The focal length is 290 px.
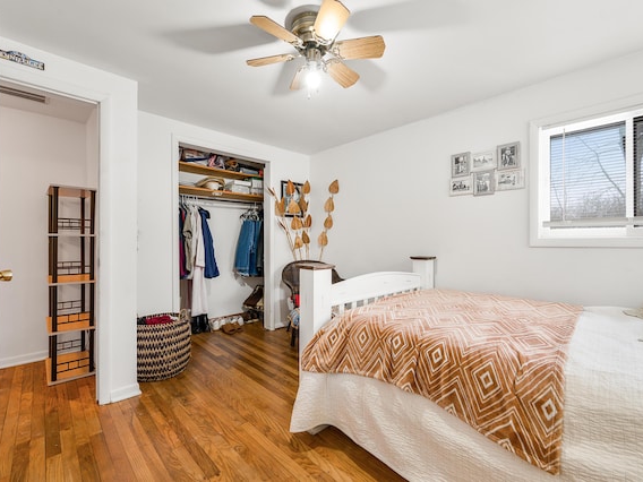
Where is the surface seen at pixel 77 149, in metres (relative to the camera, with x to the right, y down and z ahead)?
(-2.28, -0.86, 2.83)

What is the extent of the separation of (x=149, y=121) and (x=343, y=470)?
9.68ft

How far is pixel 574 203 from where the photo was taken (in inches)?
78.2

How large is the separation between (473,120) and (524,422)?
2.19 metres

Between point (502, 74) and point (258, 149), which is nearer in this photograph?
point (502, 74)

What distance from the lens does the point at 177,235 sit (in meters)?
2.78

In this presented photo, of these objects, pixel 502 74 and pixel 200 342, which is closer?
pixel 502 74

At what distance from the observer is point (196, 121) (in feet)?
9.12

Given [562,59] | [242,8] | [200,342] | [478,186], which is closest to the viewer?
[242,8]

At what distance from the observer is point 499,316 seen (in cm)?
151

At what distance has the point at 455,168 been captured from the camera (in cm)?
244

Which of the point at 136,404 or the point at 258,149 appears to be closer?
the point at 136,404

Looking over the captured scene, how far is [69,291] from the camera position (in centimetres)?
266

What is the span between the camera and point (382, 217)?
119 inches

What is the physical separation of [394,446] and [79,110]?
338cm

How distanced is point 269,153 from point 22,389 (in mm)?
2871

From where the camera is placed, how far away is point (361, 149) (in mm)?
3232

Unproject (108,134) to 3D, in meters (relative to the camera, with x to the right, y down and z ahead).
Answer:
(-1.39, -0.70, 1.96)

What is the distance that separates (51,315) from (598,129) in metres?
4.09

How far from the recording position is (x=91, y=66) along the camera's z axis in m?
1.93

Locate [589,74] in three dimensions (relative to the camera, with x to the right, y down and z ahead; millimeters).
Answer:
(1724, -1074, 1841)

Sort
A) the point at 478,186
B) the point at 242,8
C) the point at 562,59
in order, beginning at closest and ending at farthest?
1. the point at 242,8
2. the point at 562,59
3. the point at 478,186

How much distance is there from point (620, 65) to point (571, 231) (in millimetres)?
1038
